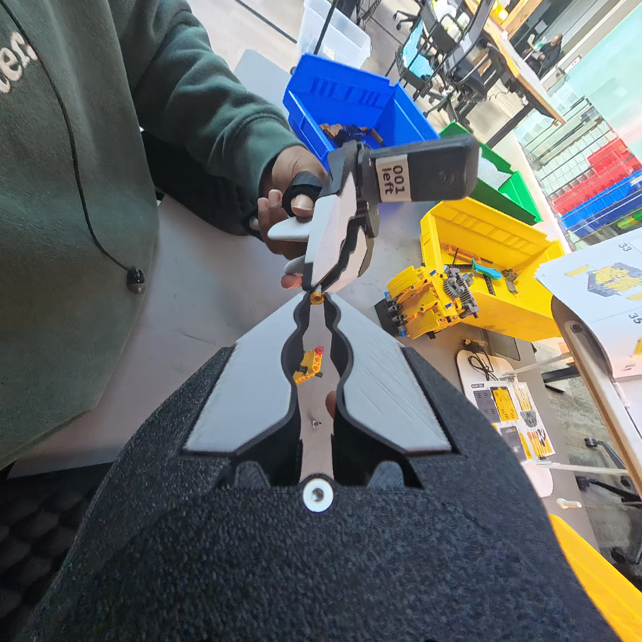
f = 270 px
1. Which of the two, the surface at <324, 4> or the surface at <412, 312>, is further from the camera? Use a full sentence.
Measured from the camera, the farther of the surface at <324, 4> and the surface at <412, 312> is the surface at <324, 4>.
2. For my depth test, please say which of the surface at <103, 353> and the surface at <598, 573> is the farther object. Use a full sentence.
Between the surface at <103, 353> and the surface at <598, 573>, the more distant from the lens is the surface at <598, 573>.
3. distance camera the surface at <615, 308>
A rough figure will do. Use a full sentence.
The image puts the surface at <615, 308> at a depth of 30 centimeters.
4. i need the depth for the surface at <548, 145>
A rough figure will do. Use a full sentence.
The image puts the surface at <548, 145> at a depth of 430 centimeters.
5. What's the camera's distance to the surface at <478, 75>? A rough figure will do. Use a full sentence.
Measured from the camera, the surface at <478, 75> is 281 centimeters away.
